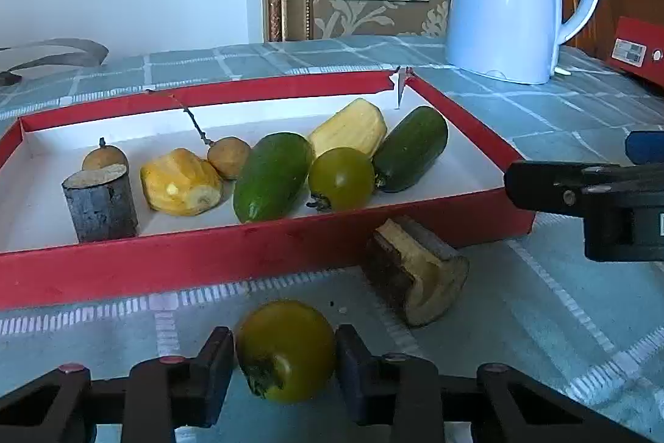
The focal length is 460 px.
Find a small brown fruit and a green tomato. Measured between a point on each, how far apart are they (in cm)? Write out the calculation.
Small brown fruit: at (228, 154), depth ≈ 26.3 cm
Green tomato: at (340, 177), depth ≈ 23.4 cm
Gap in the image plane ≈ 6.4 cm
Depth gap = 26.3 - 23.4 = 2.9 cm
Distance = √(gap in the image plane² + depth gap²) = √(6.4² + 2.9²) = 7.0 cm
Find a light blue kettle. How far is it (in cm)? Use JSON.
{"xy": [506, 30], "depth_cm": 46.9}
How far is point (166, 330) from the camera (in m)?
0.18
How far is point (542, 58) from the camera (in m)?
0.48
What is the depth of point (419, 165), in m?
0.26
